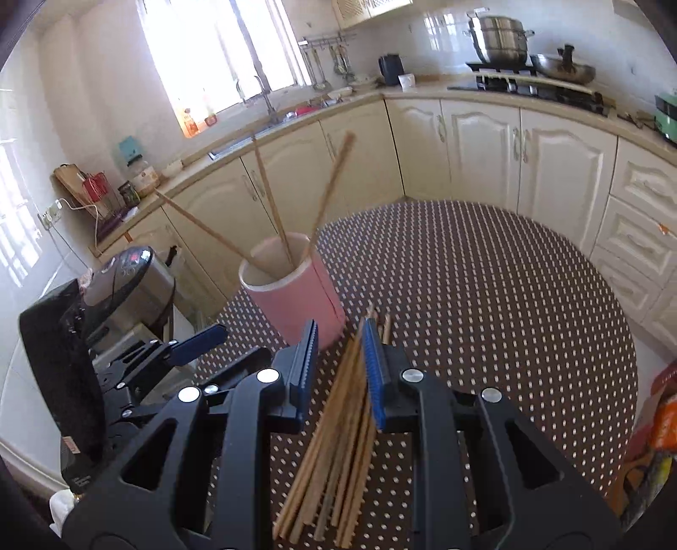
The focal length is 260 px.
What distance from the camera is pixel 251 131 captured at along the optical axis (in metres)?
1.453

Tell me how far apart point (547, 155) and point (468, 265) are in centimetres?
83.3

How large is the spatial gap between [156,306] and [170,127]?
1.306 meters

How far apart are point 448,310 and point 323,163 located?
45.24 inches

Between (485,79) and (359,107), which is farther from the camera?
(359,107)

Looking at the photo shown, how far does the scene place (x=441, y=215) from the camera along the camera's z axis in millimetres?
417

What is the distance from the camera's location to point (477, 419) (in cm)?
6.2

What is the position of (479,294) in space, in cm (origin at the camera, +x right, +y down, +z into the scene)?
(16.9, 3.8, 28.8)

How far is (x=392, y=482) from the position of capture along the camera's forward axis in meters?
0.163

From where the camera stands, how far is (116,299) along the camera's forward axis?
43.4cm

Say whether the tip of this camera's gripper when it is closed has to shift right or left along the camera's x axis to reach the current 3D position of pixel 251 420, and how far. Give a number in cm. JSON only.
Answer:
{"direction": "left", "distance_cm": 2.5}

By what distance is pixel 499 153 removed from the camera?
35.30 inches

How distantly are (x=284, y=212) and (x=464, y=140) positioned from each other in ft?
3.083

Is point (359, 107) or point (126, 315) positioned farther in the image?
point (359, 107)

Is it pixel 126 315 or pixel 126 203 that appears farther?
pixel 126 203

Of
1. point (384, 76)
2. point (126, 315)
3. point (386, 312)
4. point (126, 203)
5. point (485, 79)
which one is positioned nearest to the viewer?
point (386, 312)

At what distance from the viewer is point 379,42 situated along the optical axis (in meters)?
1.504

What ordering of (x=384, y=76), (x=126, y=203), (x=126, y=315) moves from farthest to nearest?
(x=384, y=76), (x=126, y=203), (x=126, y=315)

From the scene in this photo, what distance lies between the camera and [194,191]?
1003 mm

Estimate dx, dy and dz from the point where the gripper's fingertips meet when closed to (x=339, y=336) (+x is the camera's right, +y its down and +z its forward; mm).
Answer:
(-3, 48, 168)

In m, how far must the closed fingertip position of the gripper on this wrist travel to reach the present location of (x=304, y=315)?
0.128

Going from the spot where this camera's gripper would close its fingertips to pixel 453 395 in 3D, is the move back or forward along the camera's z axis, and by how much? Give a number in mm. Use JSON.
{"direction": "back", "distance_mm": 60}

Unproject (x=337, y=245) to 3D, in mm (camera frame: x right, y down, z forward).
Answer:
(-6, -31, 434)

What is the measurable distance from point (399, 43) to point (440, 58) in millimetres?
373

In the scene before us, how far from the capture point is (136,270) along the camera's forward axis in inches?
19.38

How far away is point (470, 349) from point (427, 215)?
0.251 metres

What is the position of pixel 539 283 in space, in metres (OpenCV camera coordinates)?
(0.253, 0.025, 0.264)
